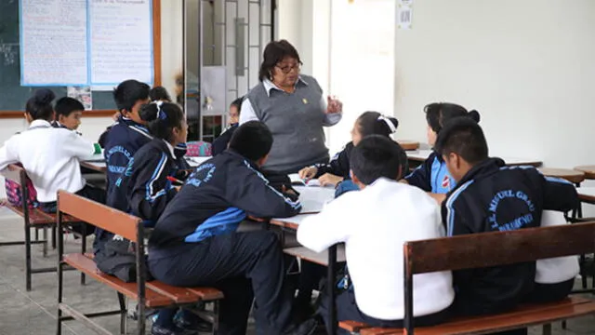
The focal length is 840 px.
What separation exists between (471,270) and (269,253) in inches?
33.2

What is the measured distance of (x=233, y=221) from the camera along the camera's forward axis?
339 centimetres

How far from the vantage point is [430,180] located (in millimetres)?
3893

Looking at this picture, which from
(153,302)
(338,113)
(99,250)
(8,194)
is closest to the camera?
(153,302)

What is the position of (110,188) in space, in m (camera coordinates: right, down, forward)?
(-1.01, 0.11, 4.53)

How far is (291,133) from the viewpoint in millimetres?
4512

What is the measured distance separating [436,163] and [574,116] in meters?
2.34

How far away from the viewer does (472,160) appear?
9.50ft

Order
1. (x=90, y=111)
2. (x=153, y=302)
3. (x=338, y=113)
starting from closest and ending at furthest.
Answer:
(x=153, y=302), (x=338, y=113), (x=90, y=111)

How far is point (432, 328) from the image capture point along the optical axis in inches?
106

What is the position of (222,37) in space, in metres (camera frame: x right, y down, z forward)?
(-0.73, -1.26, 8.20)

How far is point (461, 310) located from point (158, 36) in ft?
18.8

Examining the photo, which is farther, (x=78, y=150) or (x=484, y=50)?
(x=484, y=50)

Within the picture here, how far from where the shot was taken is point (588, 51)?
5.66m

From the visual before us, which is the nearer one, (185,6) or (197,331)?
(197,331)

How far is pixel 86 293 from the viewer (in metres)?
4.86

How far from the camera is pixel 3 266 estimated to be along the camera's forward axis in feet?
18.1

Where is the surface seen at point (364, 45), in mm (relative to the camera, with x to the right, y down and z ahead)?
(853, -1546, 10648)

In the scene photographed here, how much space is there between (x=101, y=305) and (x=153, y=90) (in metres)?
2.33

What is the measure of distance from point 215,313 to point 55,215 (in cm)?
223

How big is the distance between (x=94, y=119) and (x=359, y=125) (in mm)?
4467

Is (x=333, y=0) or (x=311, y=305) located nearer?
(x=311, y=305)

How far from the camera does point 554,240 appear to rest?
2834 millimetres
